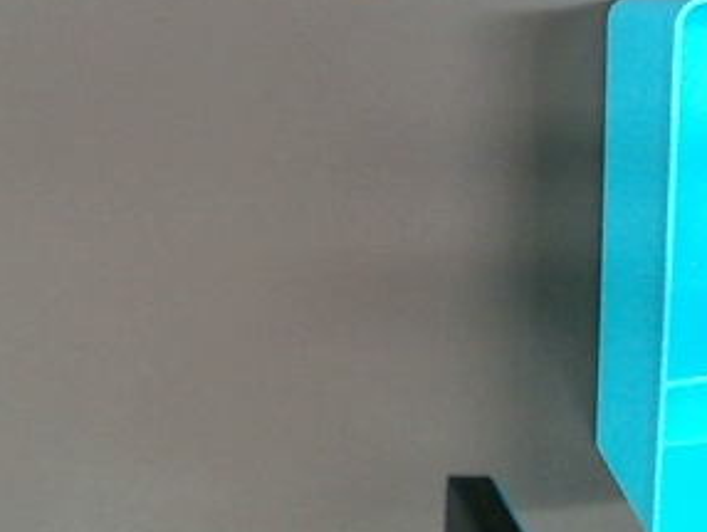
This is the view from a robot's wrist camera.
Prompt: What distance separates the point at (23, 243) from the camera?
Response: Around 22 in.

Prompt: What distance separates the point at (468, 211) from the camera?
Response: Around 24 in.

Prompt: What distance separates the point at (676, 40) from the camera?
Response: Around 19 in.

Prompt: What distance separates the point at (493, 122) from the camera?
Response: Around 23 in.

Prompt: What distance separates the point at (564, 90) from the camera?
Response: Around 23 in.

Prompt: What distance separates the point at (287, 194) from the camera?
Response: Around 23 in.

